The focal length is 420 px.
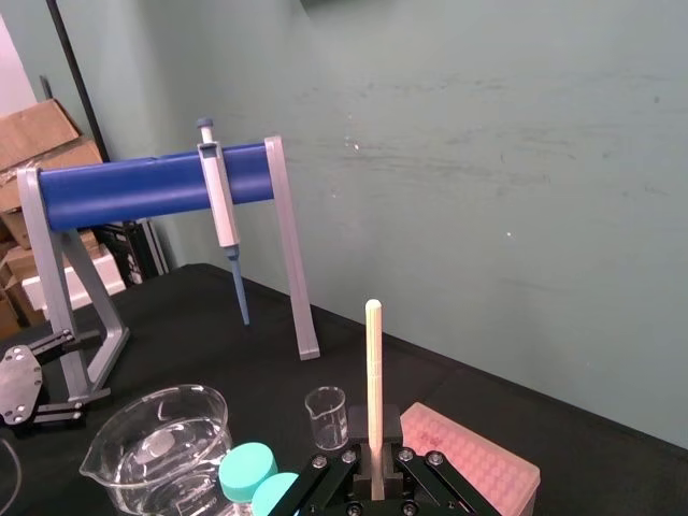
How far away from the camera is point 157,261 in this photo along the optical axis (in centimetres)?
171.6

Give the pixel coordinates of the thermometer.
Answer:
(374, 375)

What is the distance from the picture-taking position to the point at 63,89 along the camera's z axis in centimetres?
188.8

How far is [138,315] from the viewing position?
717mm

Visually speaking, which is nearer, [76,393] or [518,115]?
[76,393]

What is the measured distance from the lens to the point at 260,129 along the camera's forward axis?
1035 millimetres

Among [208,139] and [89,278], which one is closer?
[208,139]

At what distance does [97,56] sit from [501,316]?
161.9 cm

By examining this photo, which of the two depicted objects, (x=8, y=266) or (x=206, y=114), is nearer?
(x=206, y=114)

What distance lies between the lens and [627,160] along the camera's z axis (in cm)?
55.4

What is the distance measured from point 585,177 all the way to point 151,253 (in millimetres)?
1572

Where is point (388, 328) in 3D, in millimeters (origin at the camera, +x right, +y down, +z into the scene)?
(95, 150, 1001)

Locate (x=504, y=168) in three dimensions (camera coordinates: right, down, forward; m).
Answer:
(0.248, -0.153, 0.668)

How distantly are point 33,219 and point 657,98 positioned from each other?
2.442 feet

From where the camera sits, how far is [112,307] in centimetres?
61.4

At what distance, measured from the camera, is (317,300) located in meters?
1.147

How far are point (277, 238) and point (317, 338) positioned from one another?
611mm

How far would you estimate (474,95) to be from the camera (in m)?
0.657
